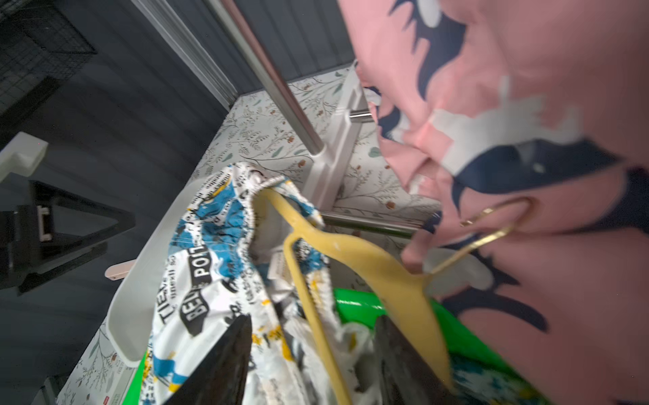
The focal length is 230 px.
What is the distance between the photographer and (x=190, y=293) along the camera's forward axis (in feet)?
0.57

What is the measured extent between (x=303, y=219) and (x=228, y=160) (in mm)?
399

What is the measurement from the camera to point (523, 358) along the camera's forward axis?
0.265 ft

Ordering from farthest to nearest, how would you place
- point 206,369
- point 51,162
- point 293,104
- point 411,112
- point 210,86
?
point 210,86 → point 51,162 → point 293,104 → point 411,112 → point 206,369

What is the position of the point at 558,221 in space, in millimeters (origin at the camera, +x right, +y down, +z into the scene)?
(105, 9, 98)

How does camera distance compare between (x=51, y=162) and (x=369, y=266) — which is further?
(x=51, y=162)

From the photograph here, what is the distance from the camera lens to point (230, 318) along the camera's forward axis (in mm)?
157

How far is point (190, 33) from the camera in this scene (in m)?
0.59

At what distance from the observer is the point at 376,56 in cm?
17.9

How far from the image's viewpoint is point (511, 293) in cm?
10.3

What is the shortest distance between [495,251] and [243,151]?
480mm

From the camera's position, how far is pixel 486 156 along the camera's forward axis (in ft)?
0.37

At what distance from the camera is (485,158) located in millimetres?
113

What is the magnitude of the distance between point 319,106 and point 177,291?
38.7cm

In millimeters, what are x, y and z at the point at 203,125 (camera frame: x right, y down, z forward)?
(-322, -200, 660)

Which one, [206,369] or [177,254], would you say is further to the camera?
[177,254]
